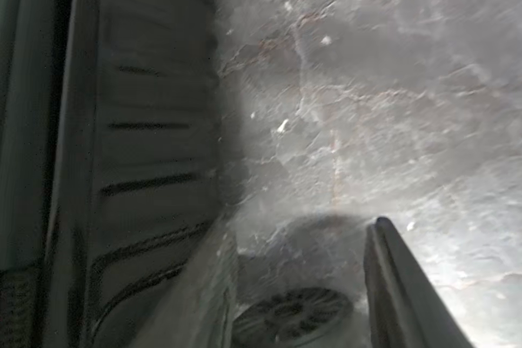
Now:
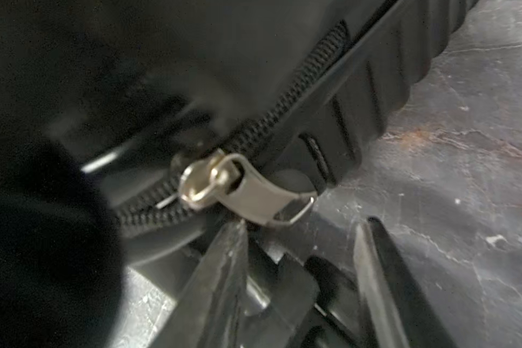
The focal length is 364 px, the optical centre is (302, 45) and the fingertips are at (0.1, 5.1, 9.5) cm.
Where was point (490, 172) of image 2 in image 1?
[263, 73]
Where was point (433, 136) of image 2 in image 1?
[220, 73]
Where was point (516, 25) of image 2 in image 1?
out of view
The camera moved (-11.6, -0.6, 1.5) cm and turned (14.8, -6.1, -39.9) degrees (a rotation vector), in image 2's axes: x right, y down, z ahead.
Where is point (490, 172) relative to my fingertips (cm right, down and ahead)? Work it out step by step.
In image 1: (263, 73)
Lens distortion: small
Without the rotation = (263, 73) rotated by (-14.8, 6.1, 39.9) degrees = (257, 143)
Disparity in x = 257 - 490 = -233 px
Pixels from centre = 257 - 302 = -45 px
Depth = (focal length * move right - pixels from centre * move ahead) / disparity = (364 * (-11.6) - (-45) * 1.5) / (-233) = (-4222.4 - (-67.5)) / (-233) = -4154.9 / (-233) = 17.8 cm
Right of the camera: about 9.3 cm
Down from the camera: about 5.8 cm
From the fingertips = (right, down, depth) - fingertips = (9.3, 5.8, 17.8) - (0.1, 5.1, 9.5) = (9.2, 0.7, 8.3) cm
Between the fingers? no
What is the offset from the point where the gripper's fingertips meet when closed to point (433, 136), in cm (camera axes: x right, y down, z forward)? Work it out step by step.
In image 1: (220, 73)
Lens distortion: small
Without the rotation = (220, 73) rotated by (-14.8, 6.1, 39.9) degrees = (224, 114)
Disparity in x = 224 - 433 = -209 px
Pixels from centre = 224 - 302 = -78 px
Depth = (focal length * move right - pixels from centre * move ahead) / disparity = (364 * (-11.6) - (-78) * 1.5) / (-209) = (-4222.4 - (-117)) / (-209) = -4105.4 / (-209) = 19.6 cm
Right of the camera: about 7.1 cm
Down from the camera: about 4.6 cm
From the fingertips = (right, down, depth) - fingertips = (7.1, 4.6, 19.6) - (0.1, 5.1, 9.5) = (7.0, -0.5, 10.1) cm
Between the fingers? no
